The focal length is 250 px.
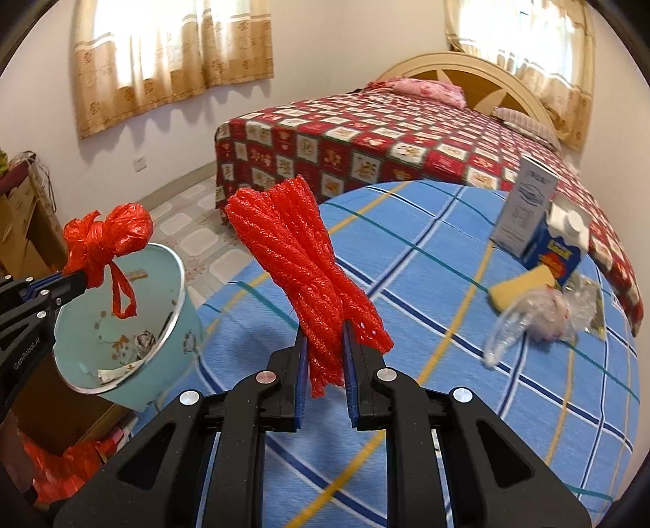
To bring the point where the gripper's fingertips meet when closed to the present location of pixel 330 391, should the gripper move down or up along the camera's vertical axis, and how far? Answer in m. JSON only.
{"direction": "down", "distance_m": 0.050}

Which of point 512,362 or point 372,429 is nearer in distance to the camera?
point 372,429

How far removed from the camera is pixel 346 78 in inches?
85.31

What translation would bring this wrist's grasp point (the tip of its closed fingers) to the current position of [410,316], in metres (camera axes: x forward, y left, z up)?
(0.081, -0.077, -0.007)

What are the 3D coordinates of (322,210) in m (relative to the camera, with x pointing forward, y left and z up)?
(0.311, -0.001, 0.071)

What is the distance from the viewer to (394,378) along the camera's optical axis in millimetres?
75

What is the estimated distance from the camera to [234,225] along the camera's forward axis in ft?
0.37

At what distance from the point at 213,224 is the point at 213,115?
0.96 m

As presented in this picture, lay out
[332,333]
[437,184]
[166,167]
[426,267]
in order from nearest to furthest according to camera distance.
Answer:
[332,333]
[426,267]
[437,184]
[166,167]

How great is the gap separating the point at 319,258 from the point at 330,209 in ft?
0.66

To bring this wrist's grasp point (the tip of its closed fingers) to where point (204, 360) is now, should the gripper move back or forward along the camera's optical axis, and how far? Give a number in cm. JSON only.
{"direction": "forward", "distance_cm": 4.2}

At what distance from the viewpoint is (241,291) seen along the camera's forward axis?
219 mm

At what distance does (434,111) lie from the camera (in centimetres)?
116.3

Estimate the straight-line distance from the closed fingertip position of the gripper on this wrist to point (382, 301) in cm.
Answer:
10.6

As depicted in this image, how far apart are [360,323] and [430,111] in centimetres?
151.4

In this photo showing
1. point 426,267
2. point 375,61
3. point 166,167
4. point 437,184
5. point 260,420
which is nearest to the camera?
point 260,420

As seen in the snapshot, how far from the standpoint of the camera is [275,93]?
6.109 ft

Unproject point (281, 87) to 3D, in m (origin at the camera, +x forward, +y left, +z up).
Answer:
(1.857, 0.372, 1.651)

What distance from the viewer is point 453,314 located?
0.21m

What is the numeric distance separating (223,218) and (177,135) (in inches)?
32.92

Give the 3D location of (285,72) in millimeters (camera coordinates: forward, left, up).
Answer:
(1779, 334, 1782)

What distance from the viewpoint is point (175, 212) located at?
143.1 centimetres

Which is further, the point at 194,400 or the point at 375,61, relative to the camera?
the point at 375,61

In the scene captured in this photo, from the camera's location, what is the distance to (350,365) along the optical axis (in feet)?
0.29

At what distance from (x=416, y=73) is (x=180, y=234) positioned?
2.43 m

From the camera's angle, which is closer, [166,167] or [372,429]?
[372,429]

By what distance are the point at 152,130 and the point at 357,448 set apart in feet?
6.10
